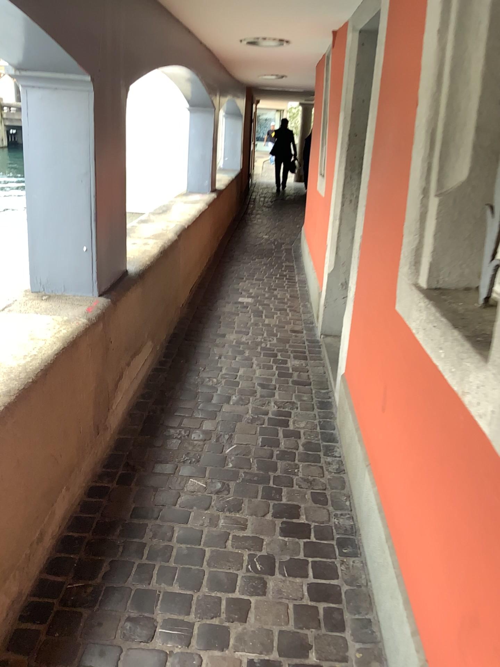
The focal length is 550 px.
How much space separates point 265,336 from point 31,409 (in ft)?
7.57

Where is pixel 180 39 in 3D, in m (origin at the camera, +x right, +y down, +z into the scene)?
(-0.45, -1.85, 3.58)

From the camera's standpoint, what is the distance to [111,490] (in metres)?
2.19

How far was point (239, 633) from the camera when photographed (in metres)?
1.61

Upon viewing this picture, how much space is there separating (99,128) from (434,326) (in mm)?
1546

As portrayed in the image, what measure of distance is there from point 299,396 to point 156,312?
38.2 inches

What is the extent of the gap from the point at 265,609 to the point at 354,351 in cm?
104

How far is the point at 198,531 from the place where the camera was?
199 cm

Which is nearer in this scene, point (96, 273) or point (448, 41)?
point (448, 41)

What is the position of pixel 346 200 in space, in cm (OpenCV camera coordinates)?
(62, -80, 353)

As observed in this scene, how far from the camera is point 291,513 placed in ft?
6.91

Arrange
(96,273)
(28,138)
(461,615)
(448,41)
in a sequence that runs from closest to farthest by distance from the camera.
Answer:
(461,615), (448,41), (28,138), (96,273)

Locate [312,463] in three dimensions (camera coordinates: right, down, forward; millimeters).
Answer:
(277, 601, 2424)

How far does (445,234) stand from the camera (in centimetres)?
151

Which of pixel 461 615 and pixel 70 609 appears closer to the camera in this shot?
pixel 461 615

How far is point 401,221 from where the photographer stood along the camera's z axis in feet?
6.27

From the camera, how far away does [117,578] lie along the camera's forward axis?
1.76 metres

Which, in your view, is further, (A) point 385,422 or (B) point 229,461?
(B) point 229,461

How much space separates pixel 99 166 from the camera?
2.25 metres

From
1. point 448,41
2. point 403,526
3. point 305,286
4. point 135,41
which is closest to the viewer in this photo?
point 448,41

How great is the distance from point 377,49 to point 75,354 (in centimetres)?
165

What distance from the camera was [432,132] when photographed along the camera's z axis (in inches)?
57.8

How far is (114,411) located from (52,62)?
1.43 metres
